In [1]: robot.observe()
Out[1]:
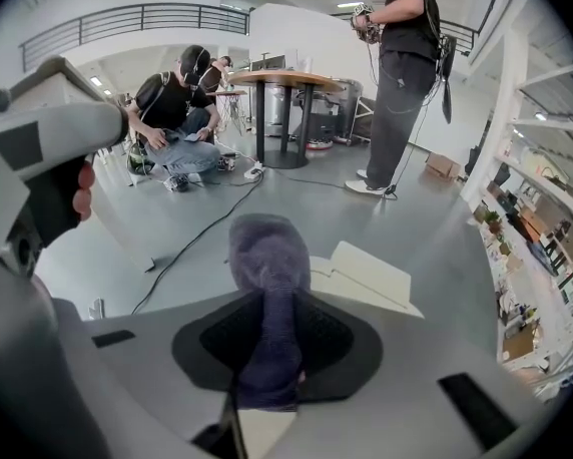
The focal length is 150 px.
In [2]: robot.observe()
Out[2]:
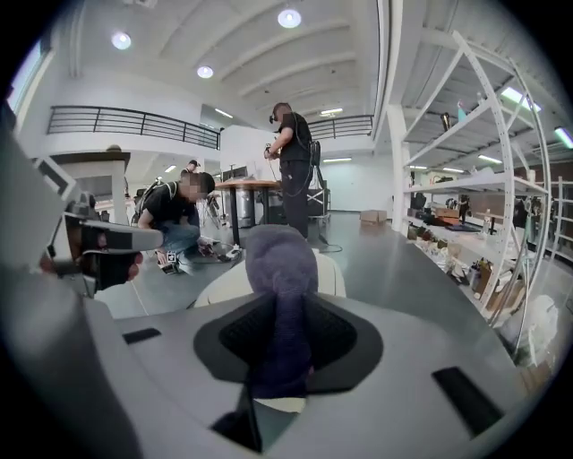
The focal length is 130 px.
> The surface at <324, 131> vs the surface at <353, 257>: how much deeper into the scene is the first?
Around 331.8 cm deeper.
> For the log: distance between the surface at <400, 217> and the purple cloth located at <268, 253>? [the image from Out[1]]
~114.0 cm
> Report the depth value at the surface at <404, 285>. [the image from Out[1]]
Approximately 14.9 cm.
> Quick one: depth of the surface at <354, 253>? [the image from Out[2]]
Maybe 130.4 cm.
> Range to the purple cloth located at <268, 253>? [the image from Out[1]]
Somewhere near 11.4 cm.
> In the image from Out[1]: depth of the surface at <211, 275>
That's 54.1 cm.
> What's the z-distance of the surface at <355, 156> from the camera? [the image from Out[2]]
Maybe 475.7 cm.
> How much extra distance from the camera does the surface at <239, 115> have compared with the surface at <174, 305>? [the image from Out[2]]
The surface at <239, 115> is 490.9 cm farther back.
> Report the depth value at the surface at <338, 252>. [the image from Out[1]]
Roughly 17.6 cm from the viewpoint.
